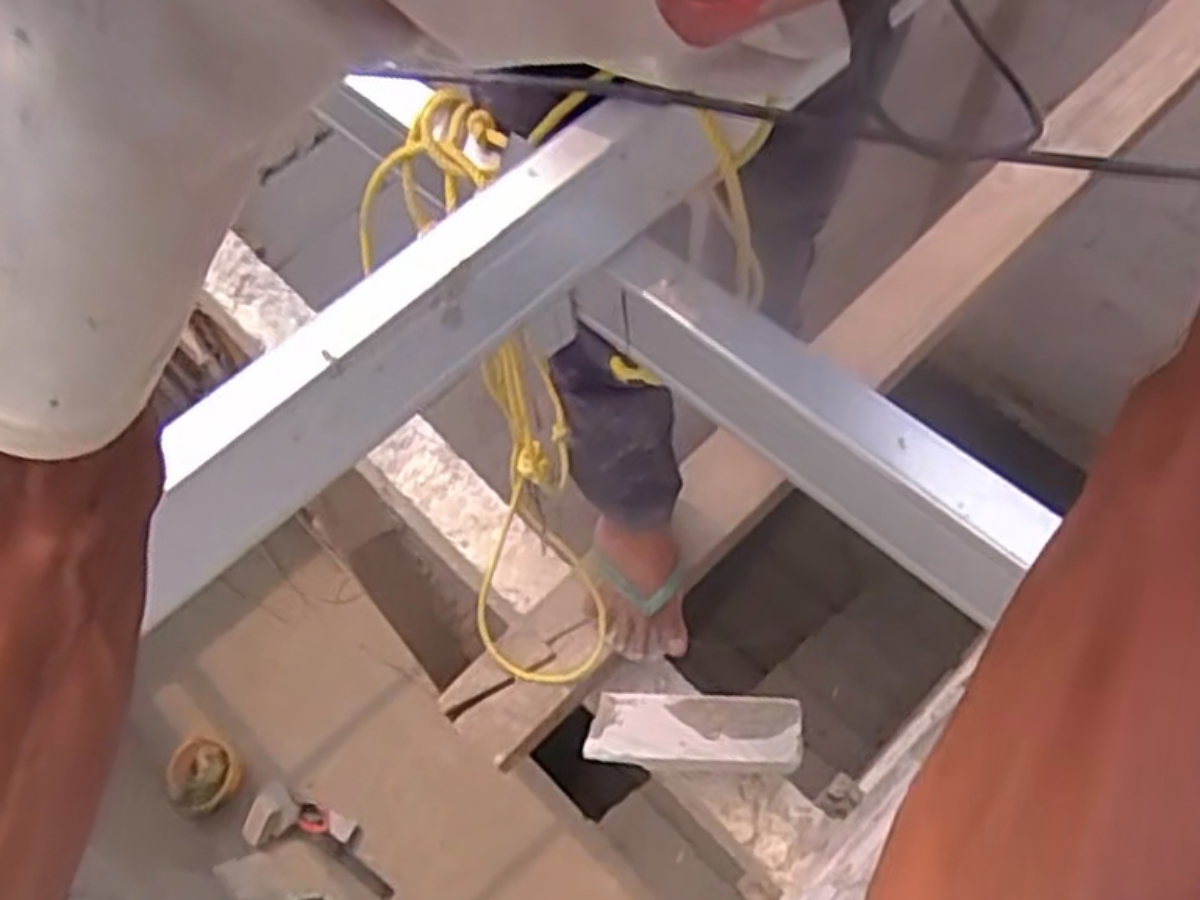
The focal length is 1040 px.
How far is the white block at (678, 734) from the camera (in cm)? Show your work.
Opposite edges: (587, 732), (802, 738)
Real span ~ 25.9 cm
Span in pixels = sqrt((802 - 587)**2 + (738 - 732)**2) = 215 px
Depth = focal length * real span / span in pixels = 1040 * 25.9 / 215 = 125.3 cm
